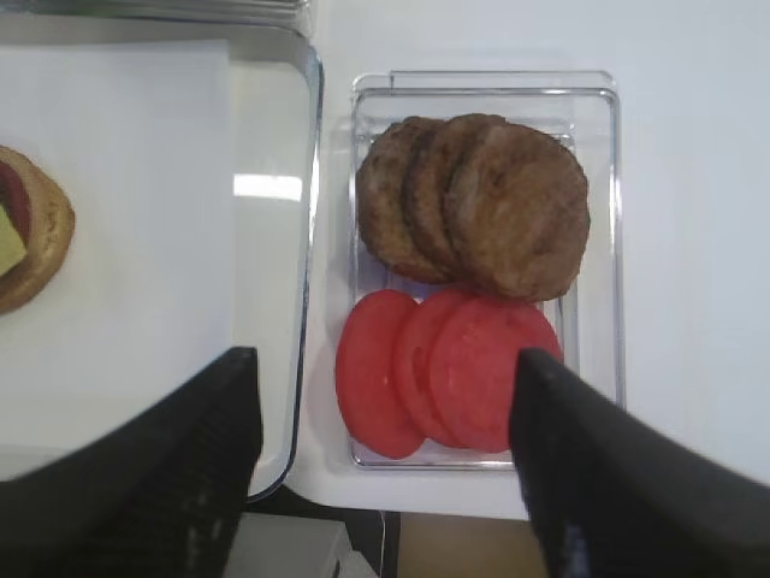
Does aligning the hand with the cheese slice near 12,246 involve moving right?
No.
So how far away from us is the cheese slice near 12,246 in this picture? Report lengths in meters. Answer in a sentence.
The cheese slice near 12,246 appears at a camera distance of 0.294m.
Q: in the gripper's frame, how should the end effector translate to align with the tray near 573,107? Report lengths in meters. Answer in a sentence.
To line the gripper up with the tray near 573,107, it should move 0.106m right and 0.031m up.
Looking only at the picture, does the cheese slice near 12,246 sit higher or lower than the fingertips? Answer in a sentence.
The cheese slice near 12,246 is higher in the picture.
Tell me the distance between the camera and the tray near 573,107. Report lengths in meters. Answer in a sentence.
The tray near 573,107 lies at roughly 0.332m from the camera.
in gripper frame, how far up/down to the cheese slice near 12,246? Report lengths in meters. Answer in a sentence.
The up/down offset of the cheese slice near 12,246 from the tool axis, in the gripper frame, is 0.029m down.
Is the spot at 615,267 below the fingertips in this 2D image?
No.
